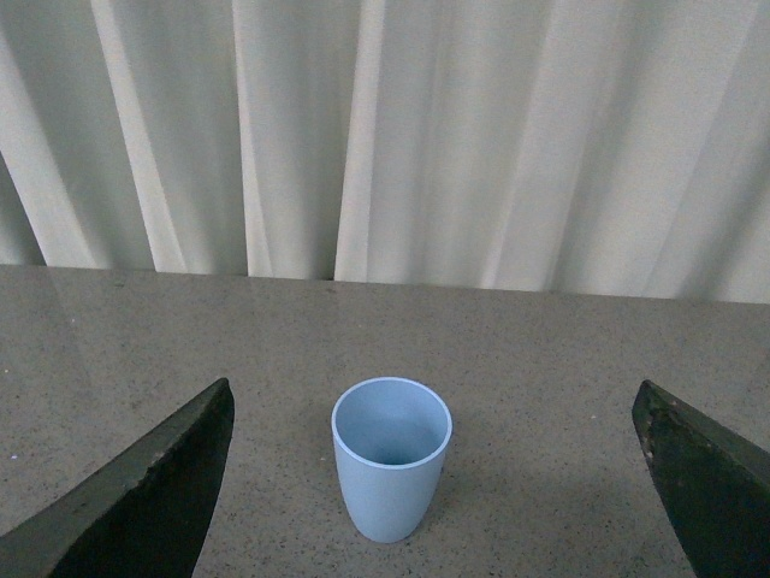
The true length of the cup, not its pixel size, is 11.5 centimeters.
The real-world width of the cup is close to 6.7 centimeters.
